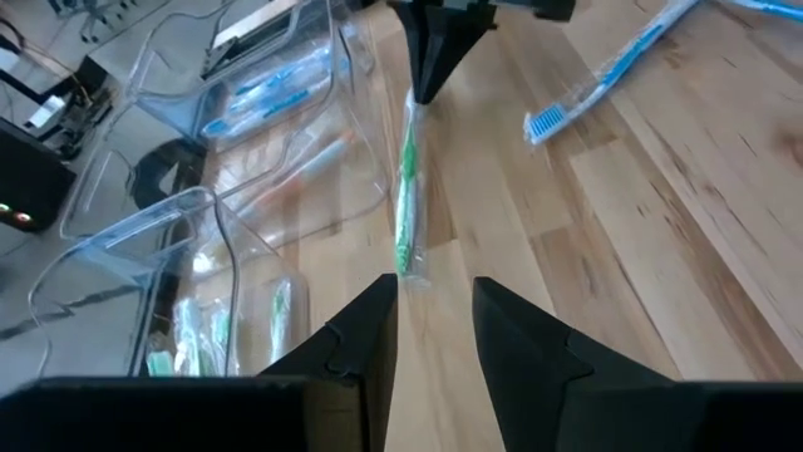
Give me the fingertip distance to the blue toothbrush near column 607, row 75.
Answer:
approximately 10 in
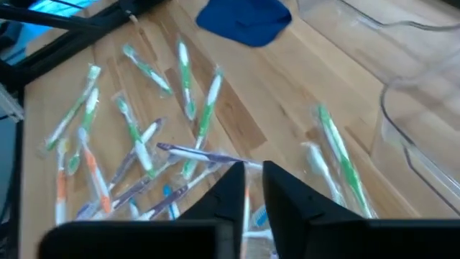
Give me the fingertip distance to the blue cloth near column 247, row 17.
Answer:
approximately 15 in
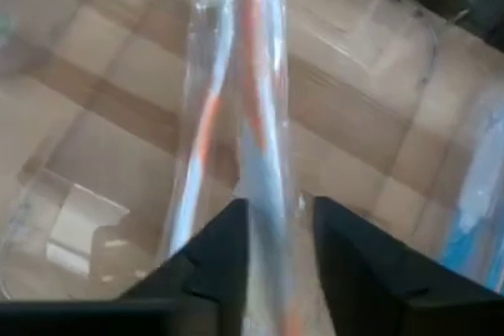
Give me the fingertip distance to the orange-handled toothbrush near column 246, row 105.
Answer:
approximately 3 in
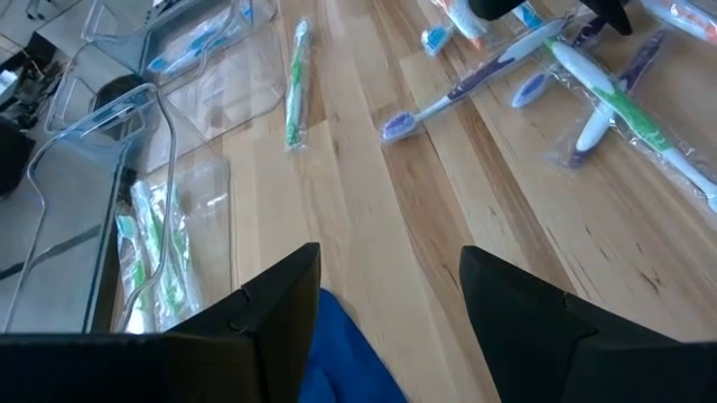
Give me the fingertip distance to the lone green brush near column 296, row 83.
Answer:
approximately 13 in
